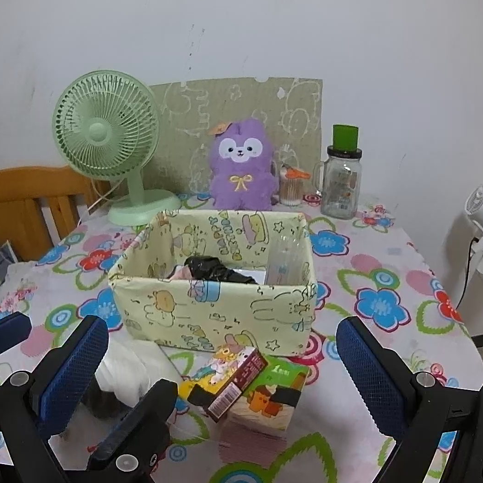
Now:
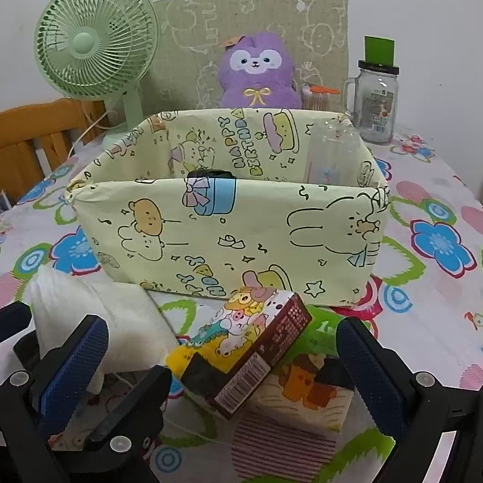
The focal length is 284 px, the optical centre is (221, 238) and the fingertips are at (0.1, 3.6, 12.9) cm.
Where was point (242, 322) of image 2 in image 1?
[224, 365]
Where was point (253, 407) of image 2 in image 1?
[231, 417]
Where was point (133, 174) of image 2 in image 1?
[146, 261]
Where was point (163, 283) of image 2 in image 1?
[172, 341]
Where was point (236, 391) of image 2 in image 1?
[221, 404]
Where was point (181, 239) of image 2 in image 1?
[185, 315]
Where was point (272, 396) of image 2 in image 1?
[243, 409]
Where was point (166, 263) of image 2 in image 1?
[175, 328]
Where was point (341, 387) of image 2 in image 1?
[286, 404]
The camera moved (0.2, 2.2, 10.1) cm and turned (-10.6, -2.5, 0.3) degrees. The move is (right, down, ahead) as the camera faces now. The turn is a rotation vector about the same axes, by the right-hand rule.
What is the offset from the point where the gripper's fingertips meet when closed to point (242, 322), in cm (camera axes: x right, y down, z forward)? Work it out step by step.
Match in image 1: (224, 365)
Lens distortion: too large to triangulate
Estimated depth ≈ 14.8 cm
Right of the camera = (x - centre x) · depth / focal length = (242 - 221) · 14.8 / 284 = 1.1 cm
Down from the camera = (y - centre y) · depth / focal length = (322 - 238) · 14.8 / 284 = 4.4 cm
From the fingertips = (right, down, depth) - fingertips = (1.1, 4.4, 14.8) - (0.1, 3.6, 12.9) = (1.0, 0.8, 1.9) cm
Is that point where the fingertips would close? no
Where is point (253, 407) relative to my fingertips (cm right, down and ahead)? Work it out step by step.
Match in image 1: (231, 417)
Lens distortion: too large to triangulate
Estimated depth ≈ 13.1 cm
Right of the camera ≈ 1.7 cm
Down from the camera ≈ 8.9 cm
From the fingertips = (right, down, depth) - fingertips = (1.7, 8.9, 13.1) - (0.1, 3.6, 12.9) = (1.6, 5.3, 0.2) cm
Is that point where the fingertips would close? no
